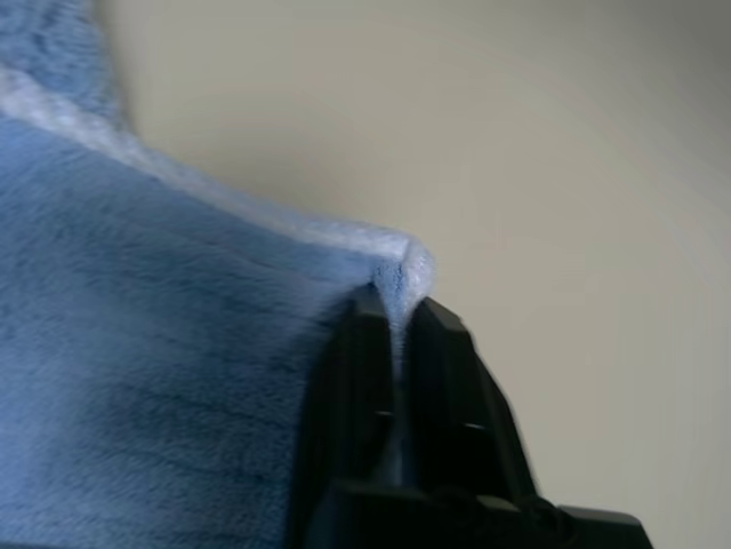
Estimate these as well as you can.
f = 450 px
does the camera sit more than 20 cm from the spot at (2, 365)
Write 1 for yes and 0 for no.
0
